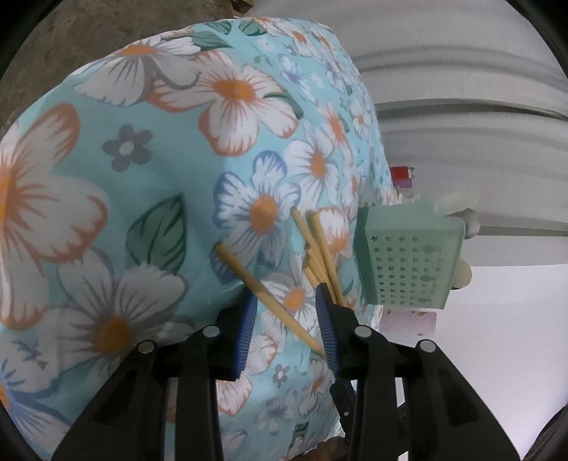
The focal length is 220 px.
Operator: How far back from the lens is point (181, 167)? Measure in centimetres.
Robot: 6.8
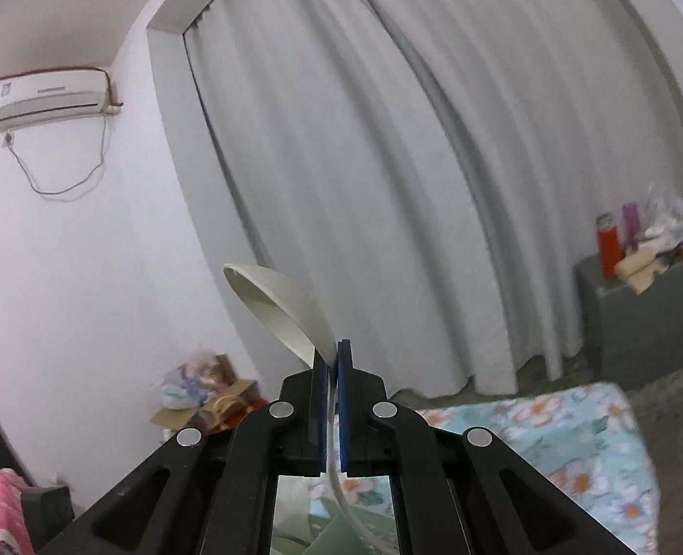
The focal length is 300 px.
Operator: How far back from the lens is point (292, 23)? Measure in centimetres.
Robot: 94.1
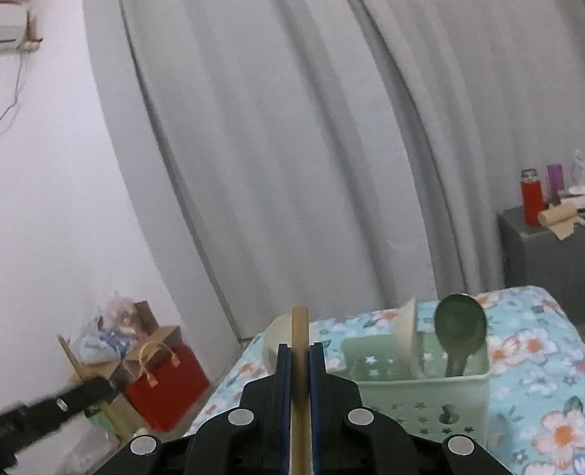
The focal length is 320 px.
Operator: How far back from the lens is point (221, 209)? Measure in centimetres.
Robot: 139.4
